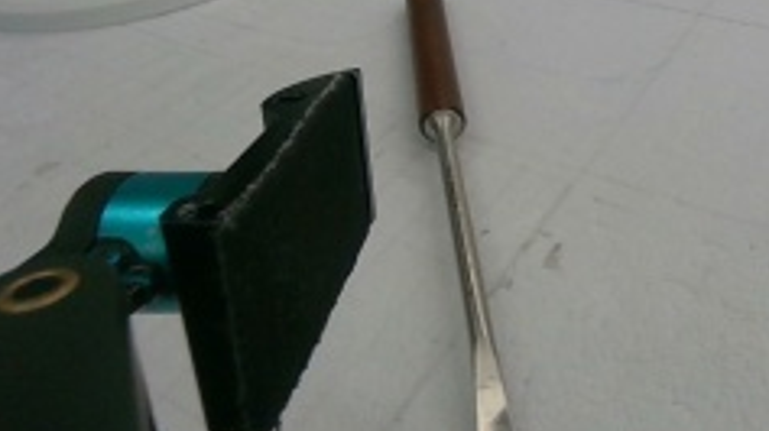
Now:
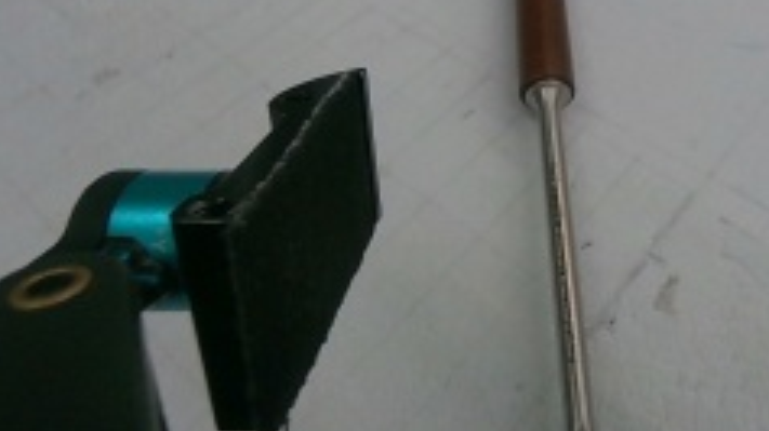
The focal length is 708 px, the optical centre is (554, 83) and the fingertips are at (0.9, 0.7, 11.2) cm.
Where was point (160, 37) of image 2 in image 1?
[97, 133]
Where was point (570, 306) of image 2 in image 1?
[472, 276]
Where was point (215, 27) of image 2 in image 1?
[148, 120]
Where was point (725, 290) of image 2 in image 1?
[601, 246]
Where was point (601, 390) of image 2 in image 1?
[503, 331]
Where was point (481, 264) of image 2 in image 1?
[397, 257]
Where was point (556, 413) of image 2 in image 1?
[465, 353]
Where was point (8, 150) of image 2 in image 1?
out of view
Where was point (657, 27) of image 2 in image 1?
[533, 75]
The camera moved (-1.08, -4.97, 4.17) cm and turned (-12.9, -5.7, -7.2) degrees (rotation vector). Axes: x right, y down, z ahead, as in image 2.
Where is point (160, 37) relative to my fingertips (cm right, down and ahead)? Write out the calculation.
Same point in image 1: (97, 133)
Lens distortion: small
Without the rotation = (97, 133) rotated by (12.9, 5.7, 7.2) degrees = (191, -77)
Disparity in y = -77 - 37 = -114 px
Pixels from centre = -77 - 83 = -160 px
Depth = (focal length × move down - pixels from centre × move ahead) / disparity = (708 × (-4.97) - (-160) × 4.17) / (-114) = (-3518.76 - (-667.2)) / (-114) = -2851.56 / (-114) = 25.0 cm
Right of the camera = (x - centre x) × depth / focal length = (160 - 554) × 25.0 / 708 = -13.9 cm
Down from the camera = (y - centre y) × depth / focal length = (37 - 83) × 25.0 / 708 = -1.6 cm
Offset = (right, down, depth) - fingertips = (-13.9, -1.6, 25.0) - (0.9, 0.7, 11.2) = (-14.8, -2.3, 13.8) cm
Would the fingertips close on that exact spot? no
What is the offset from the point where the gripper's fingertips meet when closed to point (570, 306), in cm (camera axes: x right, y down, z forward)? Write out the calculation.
Same point in image 1: (472, 276)
Lens distortion: small
Without the rotation = (472, 276) rotated by (12.9, 5.7, 7.2) degrees = (532, 105)
Disparity in y = 105 - 306 = -201 px
Pixels from centre = 105 - 83 = 22 px
Depth = (focal length × move down - pixels from centre × move ahead) / disparity = (708 × (-4.97) - 22 × 4.17) / (-201) = (-3518.76 - 91.74) / (-201) = -3610.5 / (-201) = 18.0 cm
Right of the camera = (x - centre x) × depth / focal length = (570 - 554) × 18.0 / 708 = 0.4 cm
Down from the camera = (y - centre y) × depth / focal length = (306 - 83) × 18.0 / 708 = 5.7 cm
Offset = (right, down, depth) - fingertips = (0.4, 5.7, 18.0) - (0.9, 0.7, 11.2) = (-0.5, 5.0, 6.8) cm
Would the fingertips close on that exact spot? no
